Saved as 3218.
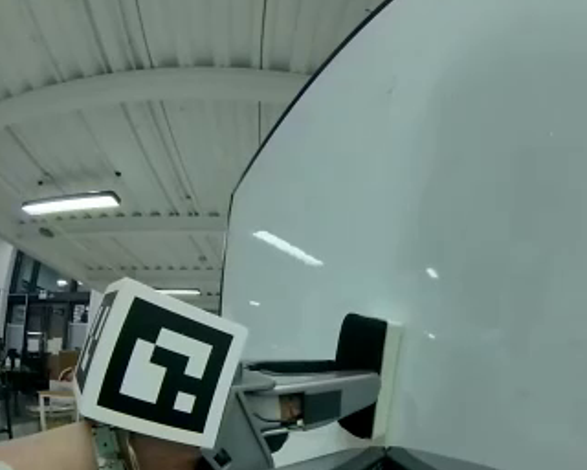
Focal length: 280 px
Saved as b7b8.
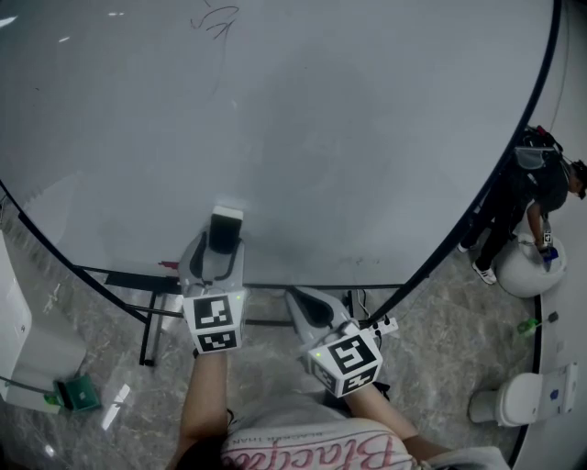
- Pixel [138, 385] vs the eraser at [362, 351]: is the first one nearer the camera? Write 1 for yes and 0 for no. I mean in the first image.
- 1
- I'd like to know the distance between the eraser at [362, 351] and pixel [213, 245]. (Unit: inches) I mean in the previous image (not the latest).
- approximately 158.6 in
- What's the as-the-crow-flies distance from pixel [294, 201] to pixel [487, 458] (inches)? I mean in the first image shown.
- approximately 18.0 in
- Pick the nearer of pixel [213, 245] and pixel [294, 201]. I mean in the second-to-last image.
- pixel [294, 201]
